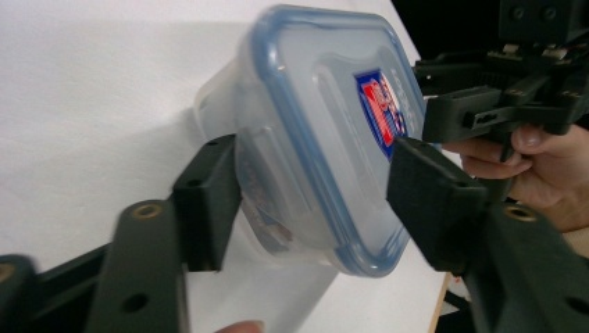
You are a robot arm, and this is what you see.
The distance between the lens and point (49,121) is 9.0 cm.
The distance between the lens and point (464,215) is 7.3 cm.
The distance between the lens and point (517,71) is 19.2 cm.
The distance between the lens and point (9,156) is 8.0 cm.
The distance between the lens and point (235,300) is 11.1 cm.
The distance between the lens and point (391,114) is 14.4 cm.
